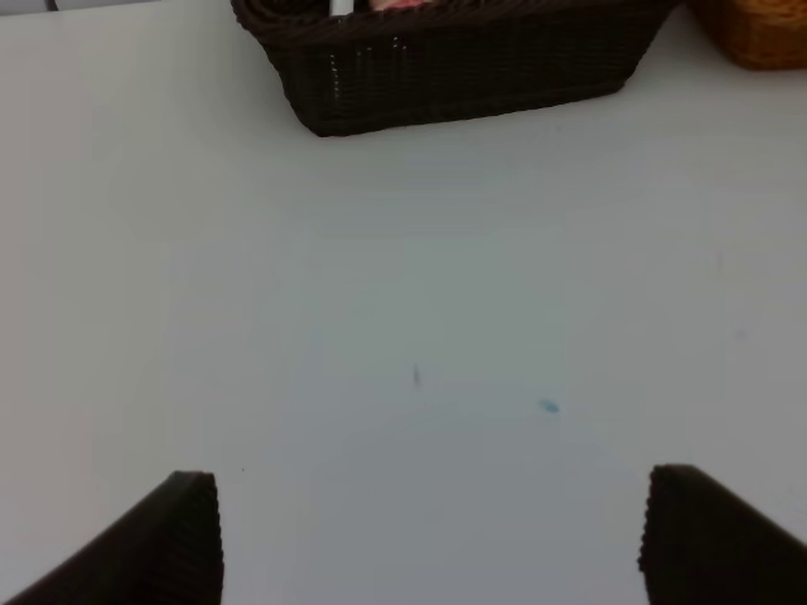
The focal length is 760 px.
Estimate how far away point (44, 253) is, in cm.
47.1
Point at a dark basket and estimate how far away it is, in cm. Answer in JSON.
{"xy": [447, 59], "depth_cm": 48.7}
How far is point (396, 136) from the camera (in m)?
0.55
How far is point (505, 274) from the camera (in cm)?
47.1
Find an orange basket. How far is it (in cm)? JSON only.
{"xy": [760, 34], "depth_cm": 53.6}
